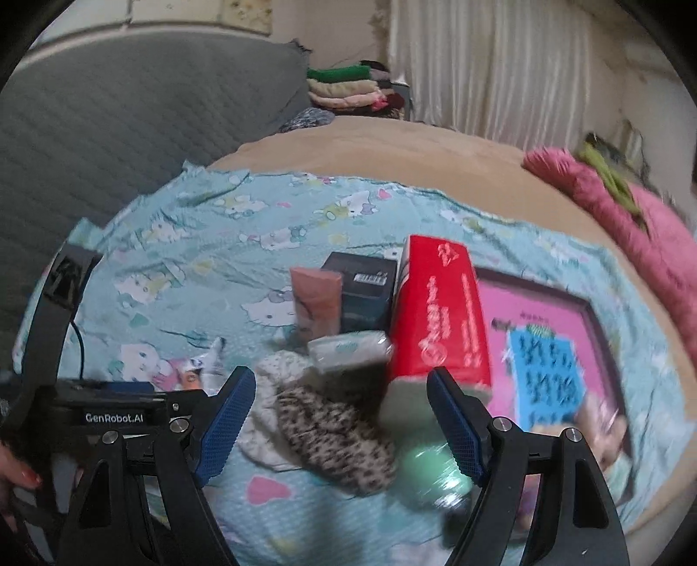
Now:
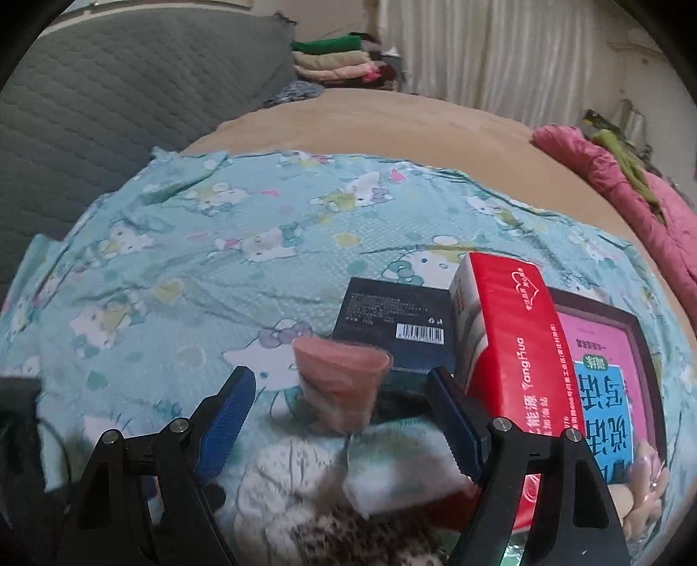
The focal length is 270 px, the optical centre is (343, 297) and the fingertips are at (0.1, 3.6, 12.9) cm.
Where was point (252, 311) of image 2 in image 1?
[265, 280]
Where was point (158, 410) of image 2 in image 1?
[188, 337]
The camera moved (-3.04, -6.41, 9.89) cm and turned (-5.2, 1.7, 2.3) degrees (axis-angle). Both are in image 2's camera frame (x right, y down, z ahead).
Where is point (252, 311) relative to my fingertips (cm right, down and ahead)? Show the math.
Same point in image 1: (265, 280)
Lens distortion: small
Corrected for the turn = (265, 280) rotated by (5.2, -1.7, -2.3) degrees = (254, 258)
Disparity in y = 258 - 311 = -53 px
Pixels from centre = 258 - 297 = -39 px
Depth = (focal length * move down - pixels from centre * move ahead) / disparity = (270 * (-6.41) - (-39) * 9.89) / (-53) = (-1730.7 - (-385.71)) / (-53) = -1344.99 / (-53) = 25.4 cm
Right of the camera ≈ -9.0 cm
Down from the camera ≈ 1.4 cm
Offset = (right, down, depth) - fingertips = (-9.0, 1.4, 25.4) - (0.1, 3.6, 12.9) = (-9.1, -2.2, 12.5) cm
If I closed now, would that point be between the fingertips? no
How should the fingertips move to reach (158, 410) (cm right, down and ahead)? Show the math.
Same point in image 1: (188, 337)
Lens distortion: too large to triangulate
Estimated depth ≈ 17.0 cm
Right of the camera ≈ -15.4 cm
Down from the camera ≈ 9.4 cm
Offset = (right, down, depth) - fingertips = (-15.4, 9.4, 17.0) - (0.1, 3.6, 12.9) = (-15.5, 5.8, 4.1) cm
If I closed now, would that point be between the fingertips? no
